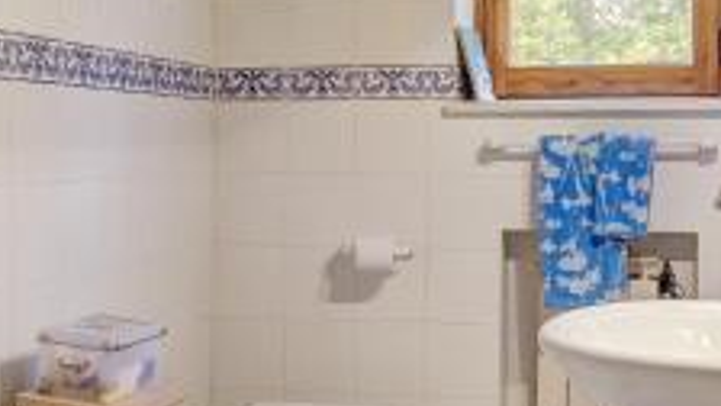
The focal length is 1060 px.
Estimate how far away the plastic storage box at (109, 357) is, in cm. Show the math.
Edge pixels: (37, 357), (162, 357)
Actual size ≈ 24.4 cm
Apparent size = 162 - 37 = 125 px
Depth = focal length * actual size / apparent size = 1060 * 24.4 / 125 = 206.9 cm
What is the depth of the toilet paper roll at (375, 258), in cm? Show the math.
Edge pixels: (347, 255), (413, 255)
Actual size ≈ 18.1 cm
Apparent size = 413 - 347 = 66 px
Depth = focal length * actual size / apparent size = 1060 * 18.1 / 66 = 290.7 cm
